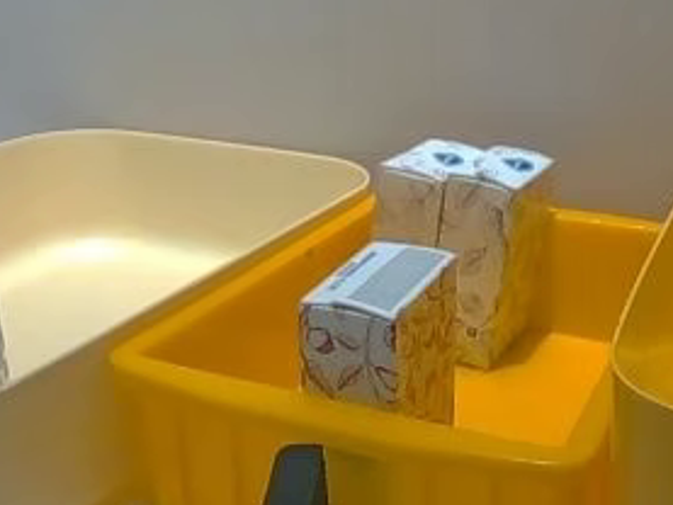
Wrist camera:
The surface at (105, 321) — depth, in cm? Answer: 56.0 cm.
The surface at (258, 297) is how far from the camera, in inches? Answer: 16.6 in.
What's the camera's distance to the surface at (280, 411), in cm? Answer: 31.6 cm.
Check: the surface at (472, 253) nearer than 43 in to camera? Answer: Yes.
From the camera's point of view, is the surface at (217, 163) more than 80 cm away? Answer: No.
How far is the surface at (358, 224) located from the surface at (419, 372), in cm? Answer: 18.2 cm.
